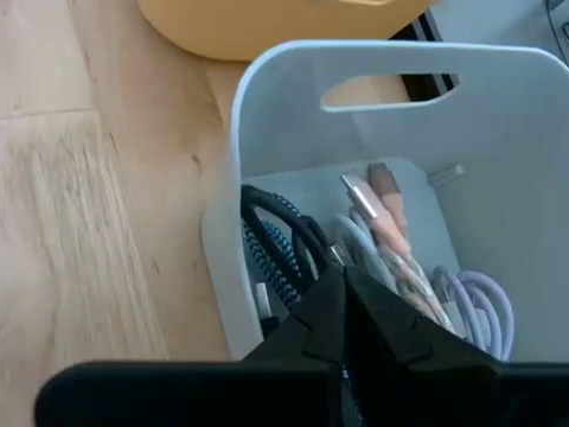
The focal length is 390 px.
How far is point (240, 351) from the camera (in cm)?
13.7
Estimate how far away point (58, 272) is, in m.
0.127
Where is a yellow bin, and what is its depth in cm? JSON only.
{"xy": [221, 29], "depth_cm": 14.7}
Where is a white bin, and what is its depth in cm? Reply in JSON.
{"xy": [542, 225], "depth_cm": 16.5}
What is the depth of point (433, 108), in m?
0.148
